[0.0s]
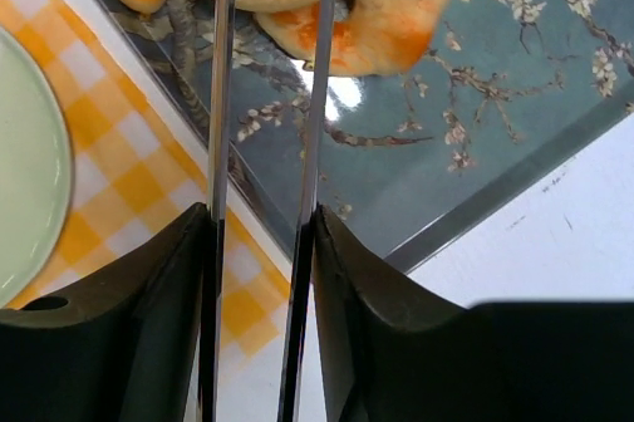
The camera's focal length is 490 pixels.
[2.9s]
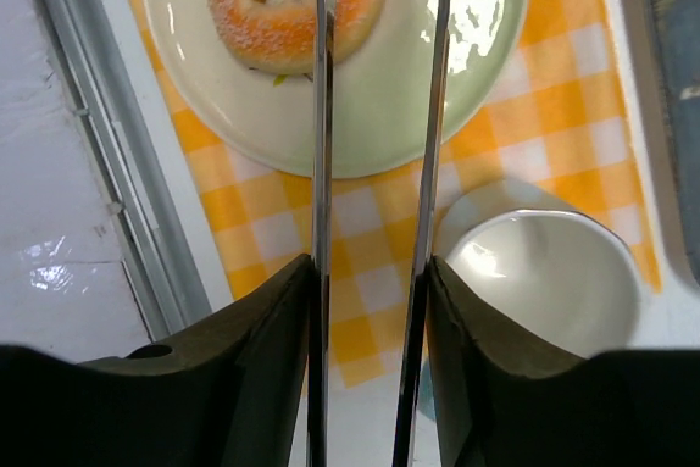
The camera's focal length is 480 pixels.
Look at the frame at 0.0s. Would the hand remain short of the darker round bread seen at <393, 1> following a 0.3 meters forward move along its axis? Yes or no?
no
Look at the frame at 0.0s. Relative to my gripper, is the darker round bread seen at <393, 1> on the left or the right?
right
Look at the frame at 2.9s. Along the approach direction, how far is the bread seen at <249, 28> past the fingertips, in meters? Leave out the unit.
0.14
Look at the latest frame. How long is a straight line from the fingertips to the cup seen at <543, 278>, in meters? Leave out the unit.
0.16
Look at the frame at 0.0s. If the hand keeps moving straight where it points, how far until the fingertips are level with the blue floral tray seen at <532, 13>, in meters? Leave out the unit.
0.19
